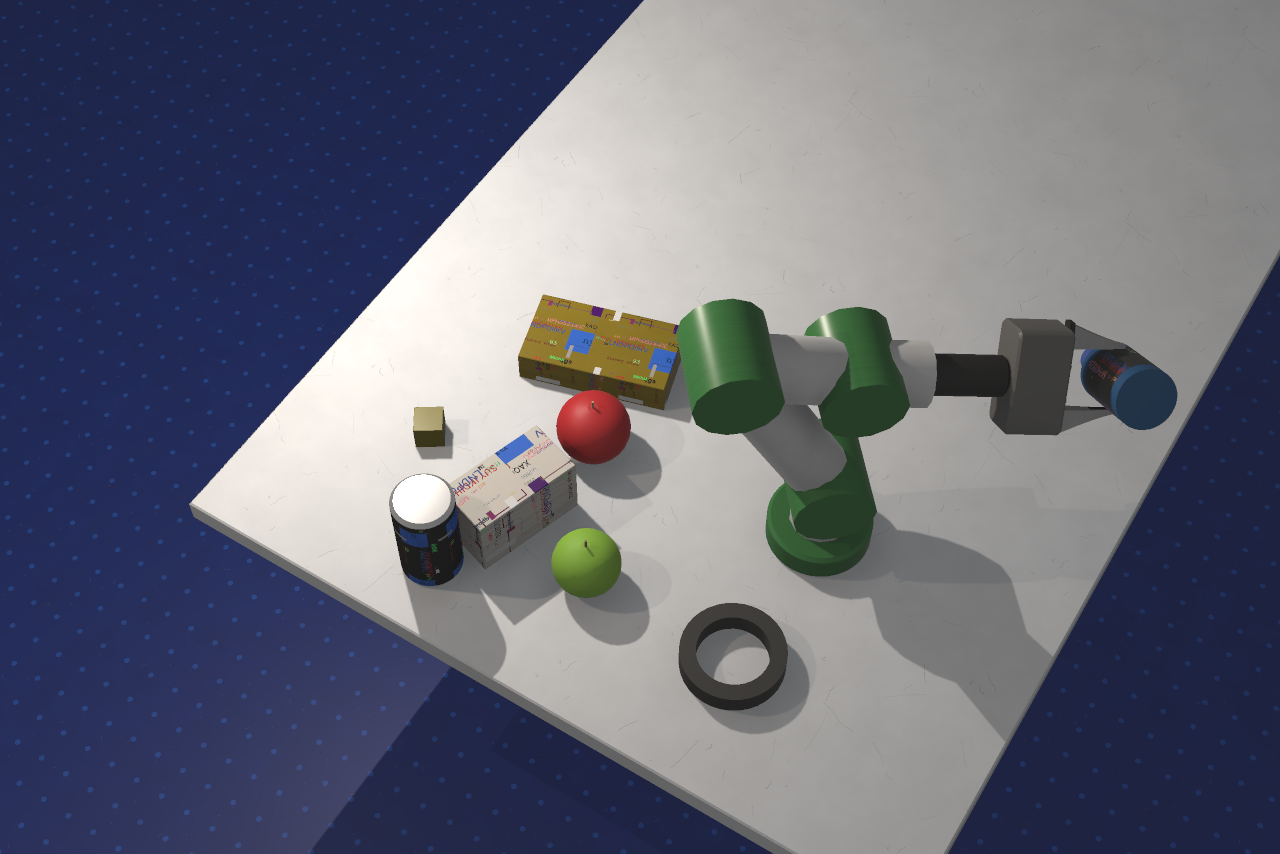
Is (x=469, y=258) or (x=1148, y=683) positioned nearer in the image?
(x=469, y=258)

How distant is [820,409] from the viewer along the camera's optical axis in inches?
68.18

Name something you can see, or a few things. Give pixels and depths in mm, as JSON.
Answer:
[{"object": "bottle", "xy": [1128, 386], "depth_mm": 1737}, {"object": "box", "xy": [601, 351], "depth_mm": 2052}]

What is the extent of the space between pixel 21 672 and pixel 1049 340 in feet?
5.21

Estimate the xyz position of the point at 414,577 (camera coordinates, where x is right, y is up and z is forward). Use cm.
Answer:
(-23.4, -15.6, 191.5)

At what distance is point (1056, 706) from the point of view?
101.69 inches

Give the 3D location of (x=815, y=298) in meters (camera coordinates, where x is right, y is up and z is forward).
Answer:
(0.204, 0.149, 2.147)

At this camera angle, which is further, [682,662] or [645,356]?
[645,356]

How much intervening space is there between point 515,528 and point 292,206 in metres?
1.36

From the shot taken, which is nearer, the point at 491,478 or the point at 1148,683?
the point at 491,478

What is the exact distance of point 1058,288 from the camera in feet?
7.07

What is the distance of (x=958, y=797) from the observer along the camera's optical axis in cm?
179.4

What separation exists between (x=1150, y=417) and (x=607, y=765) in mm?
1054

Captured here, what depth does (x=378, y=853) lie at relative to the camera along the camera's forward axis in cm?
245.9

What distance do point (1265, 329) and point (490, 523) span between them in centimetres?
160.4

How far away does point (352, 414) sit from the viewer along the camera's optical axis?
2052 mm

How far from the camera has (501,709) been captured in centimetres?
257.9

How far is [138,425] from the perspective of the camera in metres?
2.85
